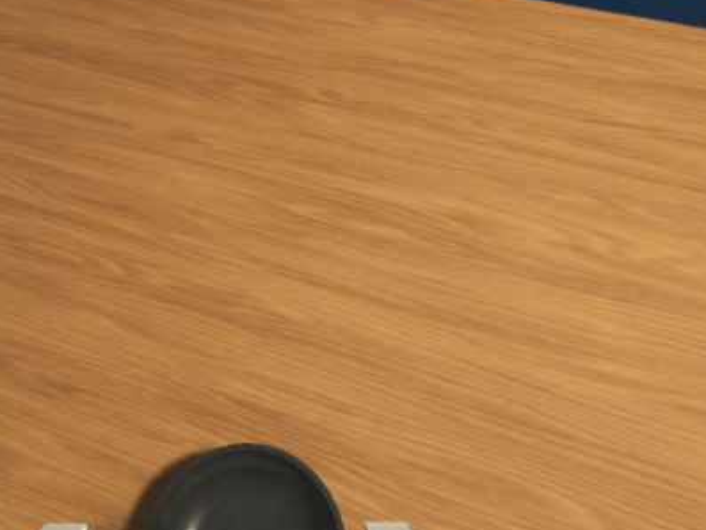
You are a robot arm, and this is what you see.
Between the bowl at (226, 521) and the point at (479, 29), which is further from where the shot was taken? point at (479, 29)
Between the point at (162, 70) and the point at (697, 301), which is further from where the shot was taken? point at (162, 70)
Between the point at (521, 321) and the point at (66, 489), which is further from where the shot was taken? point at (521, 321)
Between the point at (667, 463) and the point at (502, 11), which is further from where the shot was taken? point at (502, 11)
